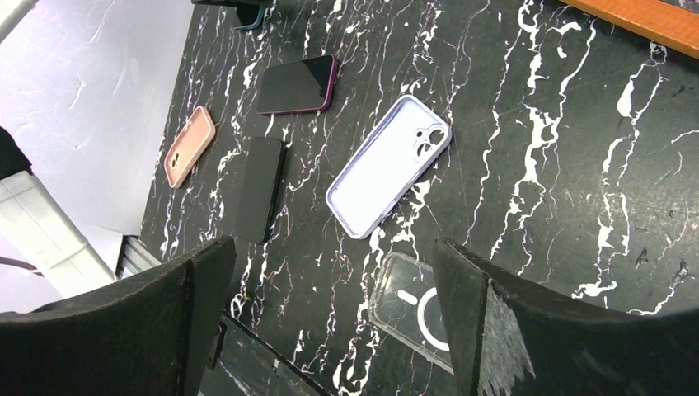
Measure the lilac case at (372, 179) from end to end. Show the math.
Physical size ≈ 15.3 cm
Endpoints: (339, 219), (432, 111)
Size in pixels = sqrt((432 - 339)^2 + (219 - 111)^2) = 143 px
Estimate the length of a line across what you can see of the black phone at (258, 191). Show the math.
Physical size ≈ 14.7 cm
Endpoints: (250, 241), (268, 138)
Size in pixels = sqrt((268 - 250)^2 + (241 - 138)^2) = 105 px
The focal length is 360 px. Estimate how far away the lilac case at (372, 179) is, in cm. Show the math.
Distance from the camera = focal length * physical size / size in pixels = 360 * 15.3 / 143 = 38.5 cm
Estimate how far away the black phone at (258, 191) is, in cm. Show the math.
Distance from the camera = focal length * physical size / size in pixels = 360 * 14.7 / 105 = 50.4 cm
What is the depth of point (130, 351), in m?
0.078
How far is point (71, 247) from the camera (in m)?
0.425
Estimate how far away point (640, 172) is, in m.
0.248
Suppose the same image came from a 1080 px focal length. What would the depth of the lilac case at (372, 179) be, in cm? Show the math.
Distance from the camera = focal length * physical size / size in pixels = 1080 * 15.3 / 143 = 115.6 cm
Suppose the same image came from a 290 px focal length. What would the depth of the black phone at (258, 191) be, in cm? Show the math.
Distance from the camera = focal length * physical size / size in pixels = 290 * 14.7 / 105 = 40.6 cm
